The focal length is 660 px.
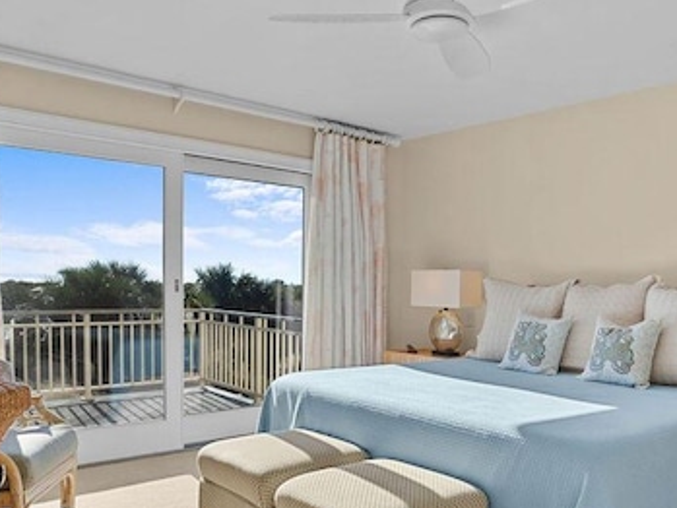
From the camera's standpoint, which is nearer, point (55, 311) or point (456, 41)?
point (456, 41)

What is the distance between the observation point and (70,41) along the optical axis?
11.5 ft

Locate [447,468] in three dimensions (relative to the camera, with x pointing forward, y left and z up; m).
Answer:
(2.31, -0.39, -0.77)

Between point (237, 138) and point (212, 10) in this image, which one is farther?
point (237, 138)

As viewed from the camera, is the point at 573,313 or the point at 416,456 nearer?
the point at 416,456

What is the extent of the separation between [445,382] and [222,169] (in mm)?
2356

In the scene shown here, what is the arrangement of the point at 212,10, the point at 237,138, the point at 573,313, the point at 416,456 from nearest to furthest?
the point at 416,456 < the point at 212,10 < the point at 573,313 < the point at 237,138

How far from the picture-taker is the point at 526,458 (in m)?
2.07

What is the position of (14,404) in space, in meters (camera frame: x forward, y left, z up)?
(1.34, 0.65, -0.31)

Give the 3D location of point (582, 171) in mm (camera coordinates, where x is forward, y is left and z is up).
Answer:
(4216, -1584, 528)

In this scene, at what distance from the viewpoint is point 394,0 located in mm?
2856

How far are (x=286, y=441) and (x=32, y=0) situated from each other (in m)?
2.19

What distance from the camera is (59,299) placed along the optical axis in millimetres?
4053

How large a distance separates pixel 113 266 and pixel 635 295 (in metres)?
3.13

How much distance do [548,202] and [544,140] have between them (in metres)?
0.42

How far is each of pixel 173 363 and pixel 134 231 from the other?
0.90 metres

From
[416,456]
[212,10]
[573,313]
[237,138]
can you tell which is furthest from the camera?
[237,138]

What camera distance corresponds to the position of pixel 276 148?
4.88 metres

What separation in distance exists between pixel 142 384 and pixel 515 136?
3.06 m

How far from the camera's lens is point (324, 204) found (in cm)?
501

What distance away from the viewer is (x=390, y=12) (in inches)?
118

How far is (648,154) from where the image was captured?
3874 millimetres

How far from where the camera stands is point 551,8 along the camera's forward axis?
113 inches
